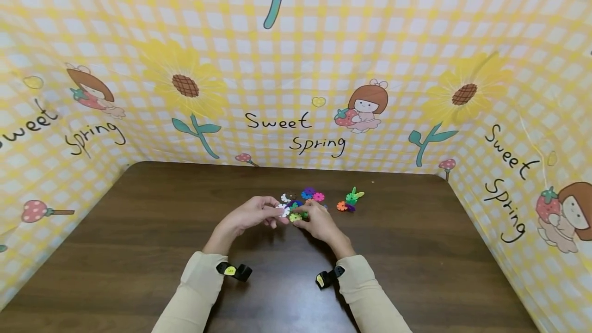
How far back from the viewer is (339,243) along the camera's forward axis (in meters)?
0.464

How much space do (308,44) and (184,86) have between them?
0.927 ft

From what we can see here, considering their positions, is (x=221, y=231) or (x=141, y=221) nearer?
(x=221, y=231)

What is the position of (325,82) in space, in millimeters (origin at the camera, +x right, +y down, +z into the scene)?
(42, -201, 484)

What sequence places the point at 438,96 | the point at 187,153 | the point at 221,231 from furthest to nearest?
the point at 187,153
the point at 438,96
the point at 221,231

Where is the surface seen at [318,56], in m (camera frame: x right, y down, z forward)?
(0.026, -0.239, 0.441)

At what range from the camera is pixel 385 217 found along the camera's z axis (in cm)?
61.1

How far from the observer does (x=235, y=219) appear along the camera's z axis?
0.425 meters

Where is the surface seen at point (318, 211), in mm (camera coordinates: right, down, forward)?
(31, 116, 522)

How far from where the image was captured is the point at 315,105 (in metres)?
0.523

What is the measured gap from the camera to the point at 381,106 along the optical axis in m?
0.539

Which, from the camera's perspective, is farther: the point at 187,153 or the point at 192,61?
the point at 187,153

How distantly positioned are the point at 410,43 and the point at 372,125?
8.25 inches

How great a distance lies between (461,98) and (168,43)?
2.076 feet

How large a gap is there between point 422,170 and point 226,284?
0.658 meters

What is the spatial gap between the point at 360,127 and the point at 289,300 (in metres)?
0.469

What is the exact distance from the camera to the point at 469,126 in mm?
602

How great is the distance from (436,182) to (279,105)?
56.9cm

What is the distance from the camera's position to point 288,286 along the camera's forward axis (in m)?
0.463

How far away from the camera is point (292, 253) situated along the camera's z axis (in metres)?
0.520

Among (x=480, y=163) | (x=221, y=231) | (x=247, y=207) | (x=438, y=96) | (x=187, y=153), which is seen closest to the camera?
(x=221, y=231)

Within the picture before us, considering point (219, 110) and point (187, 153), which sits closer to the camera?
point (219, 110)

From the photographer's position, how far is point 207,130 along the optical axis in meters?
0.608
